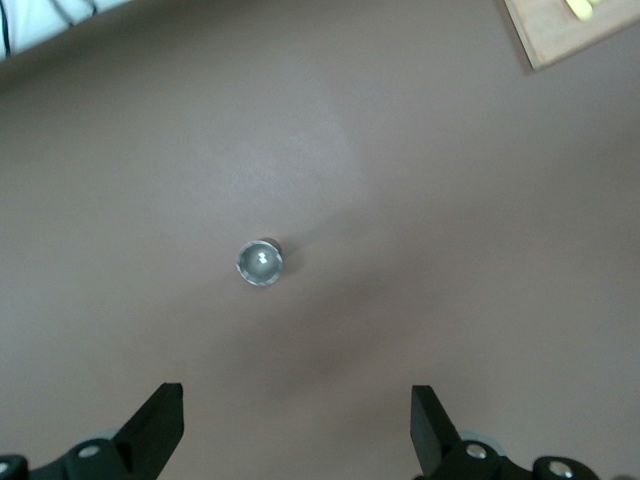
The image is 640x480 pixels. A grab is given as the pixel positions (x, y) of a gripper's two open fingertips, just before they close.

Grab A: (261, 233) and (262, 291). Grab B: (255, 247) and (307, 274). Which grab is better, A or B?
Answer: A

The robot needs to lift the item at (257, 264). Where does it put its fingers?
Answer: [[235, 246], [287, 274]]

